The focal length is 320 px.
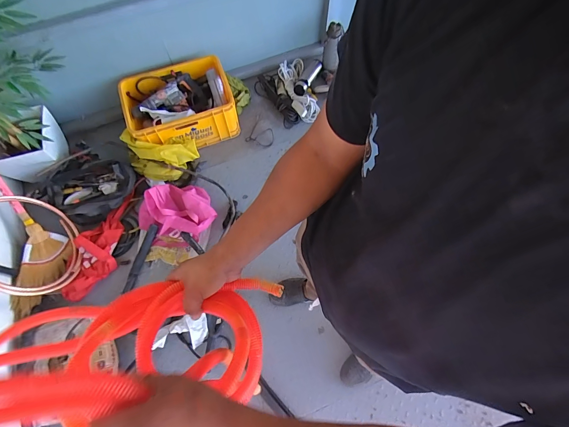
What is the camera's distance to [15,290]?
3.711ft

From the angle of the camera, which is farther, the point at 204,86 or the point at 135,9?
the point at 204,86

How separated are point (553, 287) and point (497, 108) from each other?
10.9 centimetres

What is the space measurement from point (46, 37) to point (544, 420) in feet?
5.232

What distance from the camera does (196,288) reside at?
481 millimetres

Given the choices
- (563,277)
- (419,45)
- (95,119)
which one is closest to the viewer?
(563,277)

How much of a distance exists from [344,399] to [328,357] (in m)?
0.155

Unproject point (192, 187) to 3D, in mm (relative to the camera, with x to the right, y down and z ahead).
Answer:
(-430, -123, 1490)

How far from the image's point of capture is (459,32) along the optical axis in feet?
0.623

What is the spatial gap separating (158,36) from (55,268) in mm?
1063

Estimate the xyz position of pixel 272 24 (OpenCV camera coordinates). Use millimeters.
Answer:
(-58, -878, 1477)

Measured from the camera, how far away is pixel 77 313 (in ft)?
1.889

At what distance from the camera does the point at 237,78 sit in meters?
1.692

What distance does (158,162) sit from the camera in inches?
58.11

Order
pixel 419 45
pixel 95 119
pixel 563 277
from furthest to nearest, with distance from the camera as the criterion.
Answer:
1. pixel 95 119
2. pixel 419 45
3. pixel 563 277

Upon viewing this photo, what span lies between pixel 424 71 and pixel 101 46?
4.639 feet

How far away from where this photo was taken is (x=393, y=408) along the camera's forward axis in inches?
47.51

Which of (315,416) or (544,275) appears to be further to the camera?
(315,416)

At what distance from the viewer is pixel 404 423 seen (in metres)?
1.184

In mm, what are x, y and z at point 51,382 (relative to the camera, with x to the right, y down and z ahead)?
(-203, 148, 277)

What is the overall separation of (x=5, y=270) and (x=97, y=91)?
2.768ft

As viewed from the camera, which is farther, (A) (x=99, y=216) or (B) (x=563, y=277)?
(A) (x=99, y=216)

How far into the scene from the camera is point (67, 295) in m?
1.298
